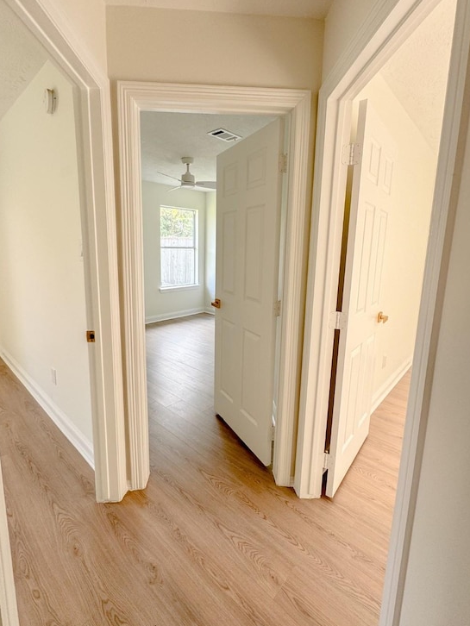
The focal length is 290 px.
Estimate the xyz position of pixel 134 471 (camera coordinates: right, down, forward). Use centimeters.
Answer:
(-58, 90, 169)

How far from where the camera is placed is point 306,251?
4.85 feet

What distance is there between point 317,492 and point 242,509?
441mm

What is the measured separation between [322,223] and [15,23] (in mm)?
1777

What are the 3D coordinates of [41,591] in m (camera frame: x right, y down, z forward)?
(-0.79, 1.13, 1.24)

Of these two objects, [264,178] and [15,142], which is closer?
[264,178]

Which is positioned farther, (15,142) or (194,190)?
(194,190)

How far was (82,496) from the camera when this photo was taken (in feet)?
5.50

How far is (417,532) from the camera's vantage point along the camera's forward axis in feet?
2.33

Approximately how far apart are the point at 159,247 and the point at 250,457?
13.8ft

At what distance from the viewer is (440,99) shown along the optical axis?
192cm

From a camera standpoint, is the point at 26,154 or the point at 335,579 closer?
the point at 335,579

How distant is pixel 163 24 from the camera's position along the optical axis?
1228 millimetres

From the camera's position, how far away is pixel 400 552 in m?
0.76

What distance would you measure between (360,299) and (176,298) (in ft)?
15.2

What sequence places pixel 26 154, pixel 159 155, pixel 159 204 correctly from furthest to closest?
pixel 159 204 → pixel 159 155 → pixel 26 154

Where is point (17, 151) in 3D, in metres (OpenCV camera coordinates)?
(-1.74, -1.30, 2.20)

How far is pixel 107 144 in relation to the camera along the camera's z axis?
49.4 inches

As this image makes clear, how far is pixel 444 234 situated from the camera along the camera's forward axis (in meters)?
0.59

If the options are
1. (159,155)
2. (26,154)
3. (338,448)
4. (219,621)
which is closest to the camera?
(219,621)

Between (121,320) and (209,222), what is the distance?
16.2 ft

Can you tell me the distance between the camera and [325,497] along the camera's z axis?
5.69 feet

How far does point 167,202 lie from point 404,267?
420cm
